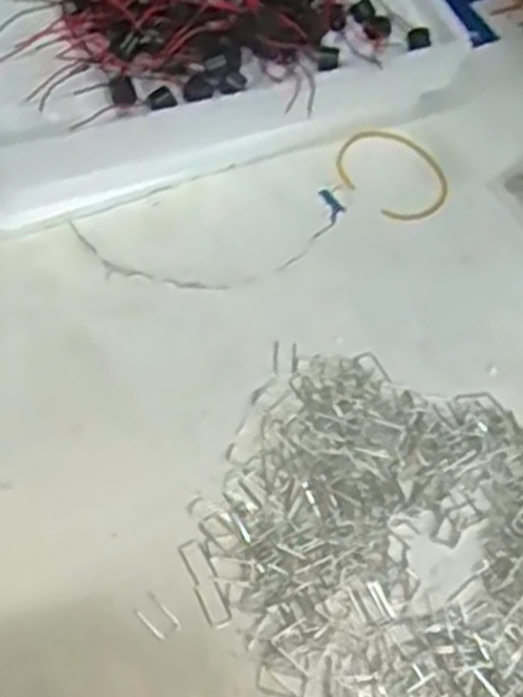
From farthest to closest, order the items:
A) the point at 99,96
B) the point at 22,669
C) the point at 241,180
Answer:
the point at 241,180, the point at 99,96, the point at 22,669

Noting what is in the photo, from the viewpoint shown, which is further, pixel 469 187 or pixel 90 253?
pixel 469 187

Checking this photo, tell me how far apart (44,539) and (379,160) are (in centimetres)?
24.9

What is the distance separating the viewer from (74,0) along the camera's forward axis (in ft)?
1.31

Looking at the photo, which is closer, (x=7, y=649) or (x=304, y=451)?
(x=7, y=649)

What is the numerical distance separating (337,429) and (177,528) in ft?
0.25

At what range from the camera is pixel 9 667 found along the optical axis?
11.72 inches

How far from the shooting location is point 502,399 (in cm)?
38.8

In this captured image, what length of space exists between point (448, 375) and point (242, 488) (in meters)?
0.10

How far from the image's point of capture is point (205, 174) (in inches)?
16.89

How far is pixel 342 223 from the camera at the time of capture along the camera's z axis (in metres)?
0.43

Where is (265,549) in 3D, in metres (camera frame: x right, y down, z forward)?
(0.001, 0.073, 0.336)

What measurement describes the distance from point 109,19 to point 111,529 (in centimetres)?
22.2

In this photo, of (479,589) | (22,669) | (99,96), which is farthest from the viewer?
(99,96)

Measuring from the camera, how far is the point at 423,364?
1.278ft

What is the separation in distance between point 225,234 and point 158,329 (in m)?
0.06

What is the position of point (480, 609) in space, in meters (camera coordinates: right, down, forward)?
(0.078, 0.093, 0.336)

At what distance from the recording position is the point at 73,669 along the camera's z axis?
0.993 feet

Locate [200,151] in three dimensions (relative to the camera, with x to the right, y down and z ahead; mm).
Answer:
(-28, -90, 416)

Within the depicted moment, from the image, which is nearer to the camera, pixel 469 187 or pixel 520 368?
pixel 520 368

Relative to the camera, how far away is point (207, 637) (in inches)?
12.47

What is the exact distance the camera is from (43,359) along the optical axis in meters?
0.36

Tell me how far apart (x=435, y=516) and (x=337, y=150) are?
192 millimetres
